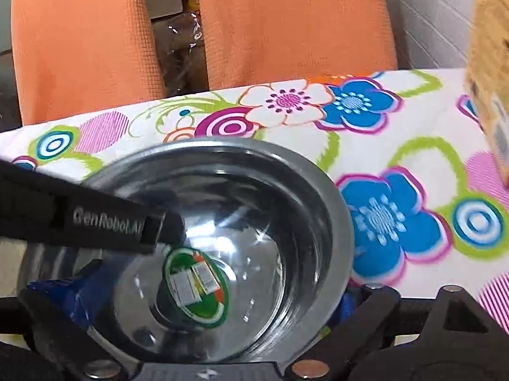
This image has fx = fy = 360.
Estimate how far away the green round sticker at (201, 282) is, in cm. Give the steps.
Actual size ≈ 2.5 cm
Opposite edges: (174, 303), (220, 269)
Size in pixels = √((220 - 174)² + (303 - 269)²) = 57 px
Distance = focal length · actual size / size in pixels = 360 · 2.5 / 57 = 15.8 cm
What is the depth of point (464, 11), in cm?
47.4
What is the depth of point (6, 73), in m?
1.36
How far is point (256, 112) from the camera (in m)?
0.28
